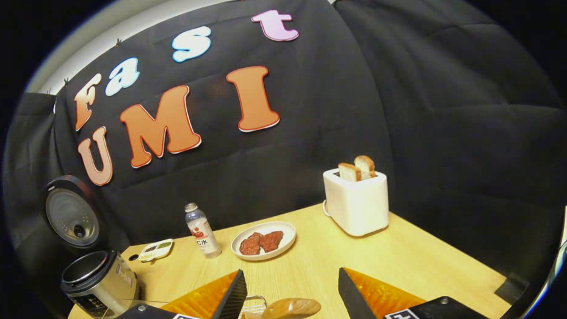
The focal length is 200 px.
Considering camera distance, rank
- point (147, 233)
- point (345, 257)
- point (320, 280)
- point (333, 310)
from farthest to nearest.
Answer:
point (147, 233) > point (345, 257) > point (320, 280) > point (333, 310)

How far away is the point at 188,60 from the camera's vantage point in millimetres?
665

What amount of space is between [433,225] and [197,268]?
0.912 m

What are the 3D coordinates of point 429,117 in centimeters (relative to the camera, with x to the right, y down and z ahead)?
(55.0, -21.0, 57.4)

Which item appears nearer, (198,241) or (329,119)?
(198,241)

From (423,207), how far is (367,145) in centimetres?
40.0

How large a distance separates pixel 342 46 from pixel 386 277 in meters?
0.985

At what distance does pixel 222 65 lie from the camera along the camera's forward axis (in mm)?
687

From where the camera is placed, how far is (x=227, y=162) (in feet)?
2.358

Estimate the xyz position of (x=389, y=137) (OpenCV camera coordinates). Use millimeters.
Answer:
(476, -127, 788)

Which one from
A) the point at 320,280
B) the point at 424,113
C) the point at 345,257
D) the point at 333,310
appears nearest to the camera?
the point at 333,310

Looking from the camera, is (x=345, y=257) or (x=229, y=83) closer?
(x=345, y=257)

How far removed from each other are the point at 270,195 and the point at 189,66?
711mm

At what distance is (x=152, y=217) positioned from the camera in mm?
700

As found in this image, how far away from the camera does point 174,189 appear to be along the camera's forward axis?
2.308 ft

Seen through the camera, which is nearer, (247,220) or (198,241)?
(198,241)

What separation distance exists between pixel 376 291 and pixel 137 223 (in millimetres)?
1015

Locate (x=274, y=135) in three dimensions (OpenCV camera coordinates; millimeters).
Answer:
(-32, -102, 730)

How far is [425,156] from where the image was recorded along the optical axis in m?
0.625

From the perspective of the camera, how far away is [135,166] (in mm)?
671

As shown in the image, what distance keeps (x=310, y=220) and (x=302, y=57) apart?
73.9cm

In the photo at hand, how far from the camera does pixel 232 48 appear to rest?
68.6 centimetres

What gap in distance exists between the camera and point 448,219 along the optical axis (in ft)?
1.725
